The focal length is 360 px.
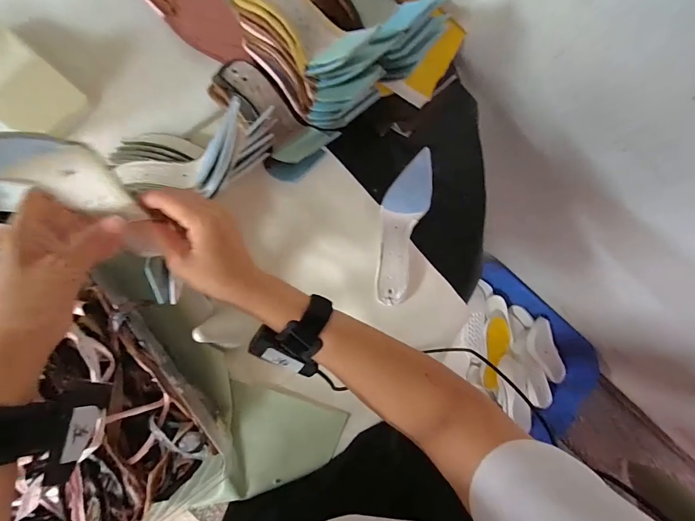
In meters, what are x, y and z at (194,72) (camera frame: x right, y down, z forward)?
(-0.240, -0.295, 0.582)

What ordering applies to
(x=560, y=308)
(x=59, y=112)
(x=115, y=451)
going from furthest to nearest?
1. (x=560, y=308)
2. (x=59, y=112)
3. (x=115, y=451)

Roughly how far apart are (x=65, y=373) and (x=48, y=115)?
0.36 meters

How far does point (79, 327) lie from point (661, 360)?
1216 millimetres

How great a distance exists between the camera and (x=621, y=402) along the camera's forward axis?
1272 millimetres

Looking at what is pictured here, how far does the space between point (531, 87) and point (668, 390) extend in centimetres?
95.8

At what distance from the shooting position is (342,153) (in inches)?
22.81

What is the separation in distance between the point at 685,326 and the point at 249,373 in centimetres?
88.4

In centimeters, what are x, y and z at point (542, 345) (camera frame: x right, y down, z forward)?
(65.4, 28.4, 116.1)

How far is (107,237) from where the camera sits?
11.70 inches

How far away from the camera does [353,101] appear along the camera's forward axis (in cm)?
46.8

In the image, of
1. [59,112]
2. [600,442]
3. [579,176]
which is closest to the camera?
[59,112]

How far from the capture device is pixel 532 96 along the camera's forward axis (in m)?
0.61

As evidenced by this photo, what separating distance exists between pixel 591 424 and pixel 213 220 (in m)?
1.53

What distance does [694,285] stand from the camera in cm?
64.1

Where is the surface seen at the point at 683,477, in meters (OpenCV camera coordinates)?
(1.262, 0.813, 1.264)

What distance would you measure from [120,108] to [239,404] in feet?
1.60

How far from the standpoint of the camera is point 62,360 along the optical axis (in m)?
0.42

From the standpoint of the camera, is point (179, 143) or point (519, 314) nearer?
point (179, 143)

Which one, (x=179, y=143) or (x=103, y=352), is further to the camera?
(x=179, y=143)

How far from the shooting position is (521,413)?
114.6cm

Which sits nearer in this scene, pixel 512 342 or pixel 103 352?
pixel 103 352

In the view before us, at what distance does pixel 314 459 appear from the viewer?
53.5 cm
